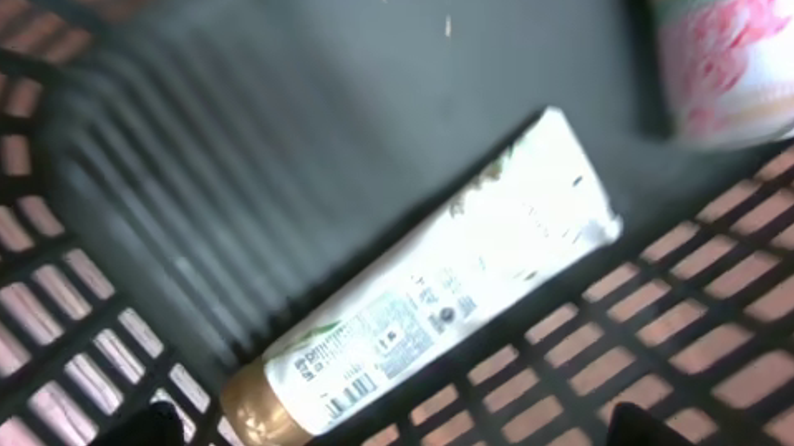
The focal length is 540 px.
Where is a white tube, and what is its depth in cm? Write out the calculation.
Position in the image: (425, 281)
Edges: (225, 413), (592, 166)
Size in the image = √((592 − 225)² + (413 − 166)²) = 442 px
Physical size ≈ 20.9 cm
Depth = focal length × physical size ÷ size in the image = 540 × 20.9 ÷ 442 = 25.5 cm
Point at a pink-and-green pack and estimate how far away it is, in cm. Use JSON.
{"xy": [756, 32], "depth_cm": 20.4}
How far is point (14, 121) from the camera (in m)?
0.22
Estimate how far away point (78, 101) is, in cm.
24.3
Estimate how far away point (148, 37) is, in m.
0.24
